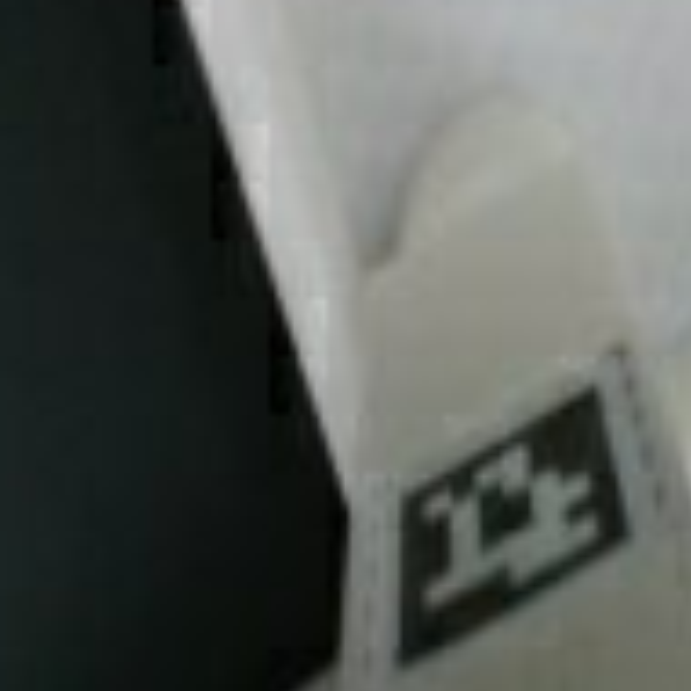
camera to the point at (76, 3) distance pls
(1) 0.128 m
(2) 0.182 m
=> 2
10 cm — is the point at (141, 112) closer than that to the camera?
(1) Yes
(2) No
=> 2
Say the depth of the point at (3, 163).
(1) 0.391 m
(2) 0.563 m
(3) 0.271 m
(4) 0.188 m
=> 4
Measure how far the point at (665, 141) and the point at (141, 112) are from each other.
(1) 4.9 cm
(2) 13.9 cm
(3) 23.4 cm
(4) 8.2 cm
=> 4
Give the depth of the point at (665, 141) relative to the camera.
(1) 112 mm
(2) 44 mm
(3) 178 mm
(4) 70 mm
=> 3
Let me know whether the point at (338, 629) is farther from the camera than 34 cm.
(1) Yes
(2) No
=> 2
